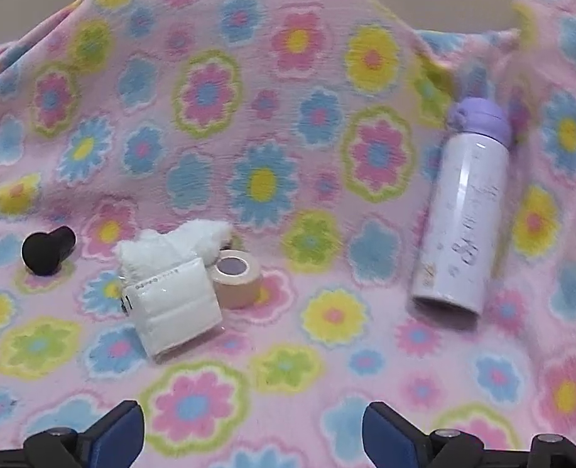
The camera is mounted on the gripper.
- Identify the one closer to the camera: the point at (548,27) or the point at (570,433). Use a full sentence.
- Of the point at (548,27) and the point at (570,433), the shallower in depth is the point at (570,433).
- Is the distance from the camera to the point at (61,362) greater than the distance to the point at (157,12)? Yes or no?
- no
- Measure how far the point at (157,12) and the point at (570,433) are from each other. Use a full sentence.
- The distance of the point at (157,12) from the point at (570,433) is about 49.9 cm.
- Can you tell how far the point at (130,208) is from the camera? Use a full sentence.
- The distance between the lens and the point at (130,208) is 43.6 cm.
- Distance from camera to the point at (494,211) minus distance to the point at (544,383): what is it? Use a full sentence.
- Along the viewing axis, the point at (494,211) lies beyond the point at (544,383) by 7.1 cm.
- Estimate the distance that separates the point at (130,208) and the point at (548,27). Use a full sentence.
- The segment joining the point at (130,208) and the point at (548,27) has a length of 41.9 cm.
